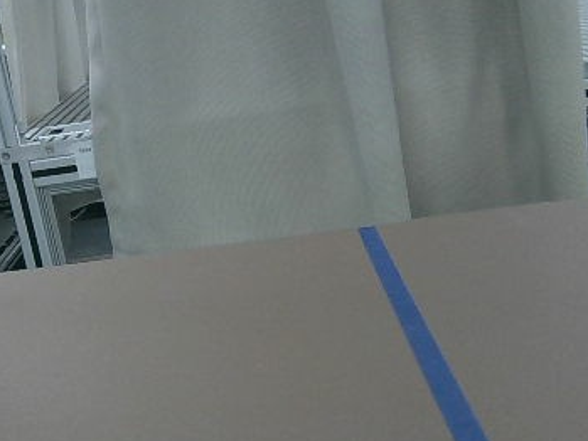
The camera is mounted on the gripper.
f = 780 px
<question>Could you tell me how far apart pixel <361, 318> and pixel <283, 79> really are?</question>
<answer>About 68.6 centimetres, straight-line.</answer>
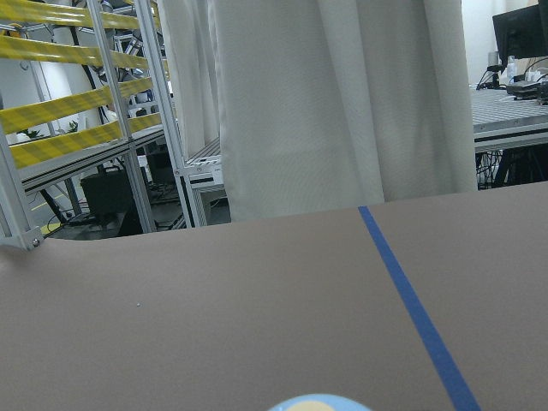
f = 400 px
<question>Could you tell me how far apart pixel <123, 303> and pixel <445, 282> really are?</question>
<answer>About 24.7 centimetres, straight-line.</answer>
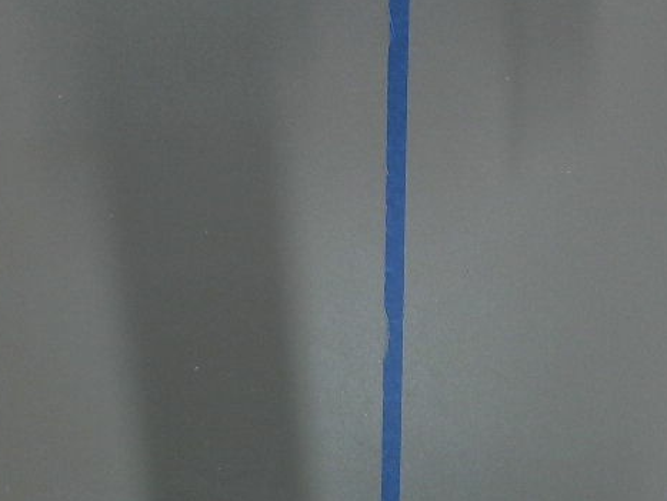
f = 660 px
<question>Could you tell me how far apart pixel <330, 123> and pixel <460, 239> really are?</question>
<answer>About 8.9 centimetres, straight-line.</answer>
